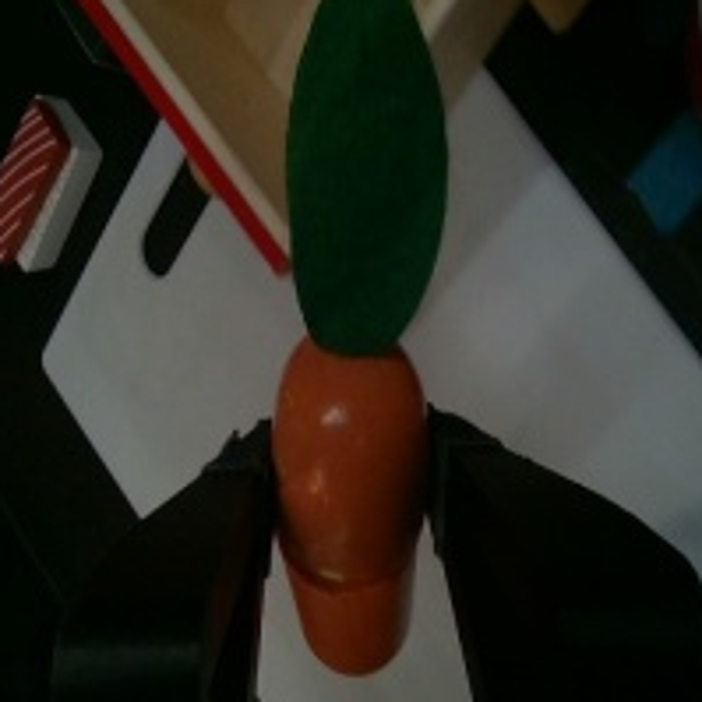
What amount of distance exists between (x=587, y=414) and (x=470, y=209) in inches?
3.42

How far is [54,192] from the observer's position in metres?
0.31

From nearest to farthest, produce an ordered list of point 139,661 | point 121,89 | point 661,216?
1. point 139,661
2. point 661,216
3. point 121,89

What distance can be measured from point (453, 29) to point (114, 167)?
220 mm

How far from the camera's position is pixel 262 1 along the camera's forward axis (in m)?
0.27

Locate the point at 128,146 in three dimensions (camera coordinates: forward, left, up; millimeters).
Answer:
(314, 128, 89)

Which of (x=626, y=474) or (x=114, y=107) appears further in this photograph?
(x=114, y=107)

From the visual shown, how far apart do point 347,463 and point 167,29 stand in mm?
164

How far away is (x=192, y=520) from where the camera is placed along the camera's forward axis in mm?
92

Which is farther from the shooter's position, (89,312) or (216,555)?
(89,312)

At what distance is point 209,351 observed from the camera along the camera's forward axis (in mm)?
316

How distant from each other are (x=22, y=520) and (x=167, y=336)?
18.3 centimetres

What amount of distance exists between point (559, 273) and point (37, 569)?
1.278ft

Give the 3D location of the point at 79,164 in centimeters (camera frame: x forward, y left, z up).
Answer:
(30.8, 15.5, 8.0)

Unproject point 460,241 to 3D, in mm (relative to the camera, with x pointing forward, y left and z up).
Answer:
(265, -51, 38)

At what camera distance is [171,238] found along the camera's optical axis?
1.030 feet

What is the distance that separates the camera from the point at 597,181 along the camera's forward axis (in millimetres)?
242

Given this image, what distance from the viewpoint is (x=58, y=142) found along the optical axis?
0.29 m

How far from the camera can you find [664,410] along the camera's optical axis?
0.24 metres

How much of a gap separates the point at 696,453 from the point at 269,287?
20.7 cm

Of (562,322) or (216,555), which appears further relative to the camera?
(562,322)

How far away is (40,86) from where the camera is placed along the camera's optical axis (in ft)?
1.08

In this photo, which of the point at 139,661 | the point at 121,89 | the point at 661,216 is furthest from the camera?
the point at 121,89
